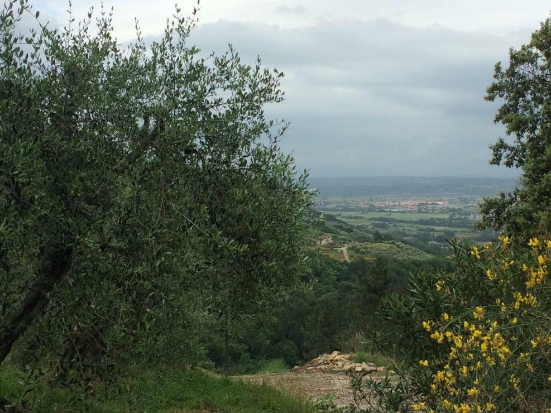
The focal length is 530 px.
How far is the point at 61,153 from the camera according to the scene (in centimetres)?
626

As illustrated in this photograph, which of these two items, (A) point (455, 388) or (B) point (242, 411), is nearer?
(A) point (455, 388)

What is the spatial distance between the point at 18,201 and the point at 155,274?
5.04ft

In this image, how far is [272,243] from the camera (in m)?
6.93

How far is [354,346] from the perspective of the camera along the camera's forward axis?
25124mm

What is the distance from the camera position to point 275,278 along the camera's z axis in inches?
286

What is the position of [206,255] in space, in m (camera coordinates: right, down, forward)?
(-0.82, 0.59, 6.36)

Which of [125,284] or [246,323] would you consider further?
[246,323]

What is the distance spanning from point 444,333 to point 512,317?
792mm

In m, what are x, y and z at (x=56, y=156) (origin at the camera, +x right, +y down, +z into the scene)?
(-2.55, -0.58, 6.21)

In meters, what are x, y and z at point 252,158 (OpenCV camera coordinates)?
(-0.32, -0.66, 7.29)

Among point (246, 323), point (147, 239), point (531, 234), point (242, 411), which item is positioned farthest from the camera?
point (531, 234)

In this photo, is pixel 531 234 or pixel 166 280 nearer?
pixel 166 280

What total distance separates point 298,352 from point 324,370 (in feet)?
110

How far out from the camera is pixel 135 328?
5867 millimetres

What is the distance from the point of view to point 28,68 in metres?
6.50

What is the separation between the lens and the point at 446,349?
647 cm

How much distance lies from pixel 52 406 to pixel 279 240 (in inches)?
150

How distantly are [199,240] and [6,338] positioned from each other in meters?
3.08

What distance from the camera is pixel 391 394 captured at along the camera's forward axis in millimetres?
6668

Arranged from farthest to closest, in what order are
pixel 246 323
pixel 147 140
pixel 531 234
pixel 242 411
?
pixel 531 234, pixel 242 411, pixel 246 323, pixel 147 140

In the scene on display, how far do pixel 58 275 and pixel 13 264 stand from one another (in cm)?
53

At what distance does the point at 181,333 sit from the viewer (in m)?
8.22
